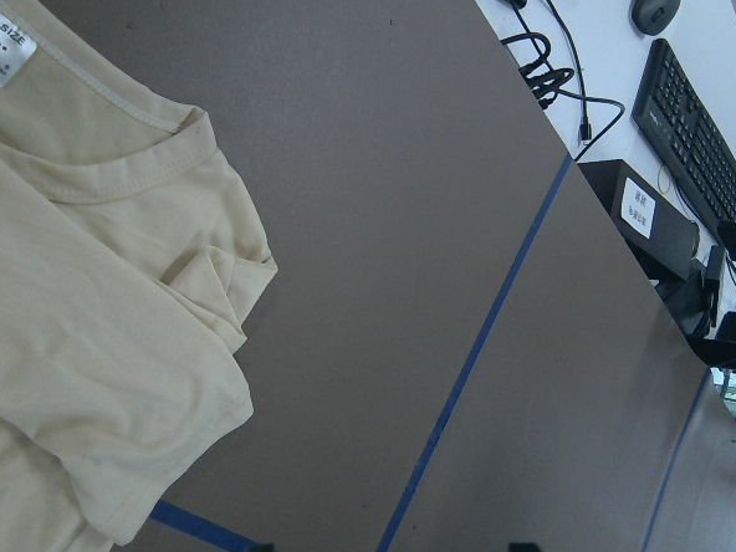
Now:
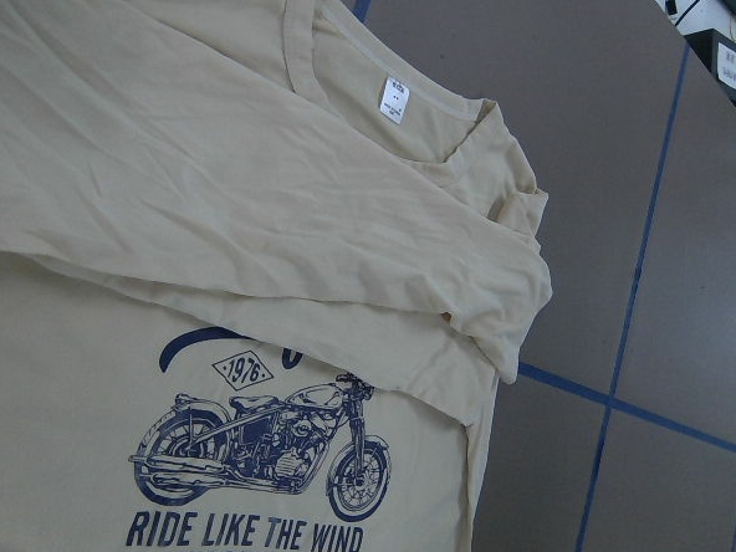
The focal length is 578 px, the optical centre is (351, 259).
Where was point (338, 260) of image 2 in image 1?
out of view
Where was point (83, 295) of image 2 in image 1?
out of view
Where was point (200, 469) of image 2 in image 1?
out of view
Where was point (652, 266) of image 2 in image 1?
[469, 416]
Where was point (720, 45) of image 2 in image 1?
[629, 181]
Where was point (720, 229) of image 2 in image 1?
[588, 391]
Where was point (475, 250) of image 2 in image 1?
[106, 315]
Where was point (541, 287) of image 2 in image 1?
[220, 400]
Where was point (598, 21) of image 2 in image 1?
[432, 80]
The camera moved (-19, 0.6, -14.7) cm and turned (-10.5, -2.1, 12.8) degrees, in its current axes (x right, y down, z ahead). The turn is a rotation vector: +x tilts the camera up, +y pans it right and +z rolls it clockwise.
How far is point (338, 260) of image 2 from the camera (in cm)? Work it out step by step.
In image 1: out of view, so can't triangulate
Depth by eye ≈ 35.0 cm
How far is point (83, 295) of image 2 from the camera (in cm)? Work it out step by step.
In image 1: out of view, so can't triangulate
Depth by eye ≈ 26.9 cm
